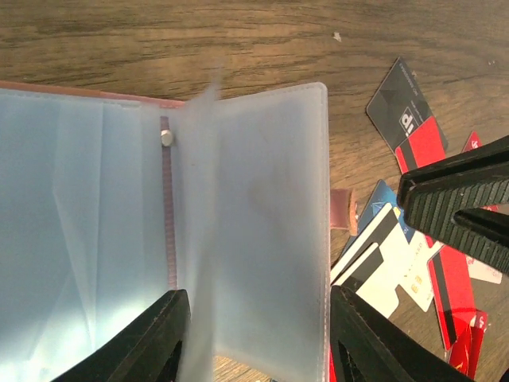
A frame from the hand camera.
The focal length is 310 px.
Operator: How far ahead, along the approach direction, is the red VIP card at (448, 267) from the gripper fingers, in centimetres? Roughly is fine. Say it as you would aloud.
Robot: Thirteen centimetres.
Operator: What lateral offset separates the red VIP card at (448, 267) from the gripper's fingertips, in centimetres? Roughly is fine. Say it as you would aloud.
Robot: Right fifteen centimetres.
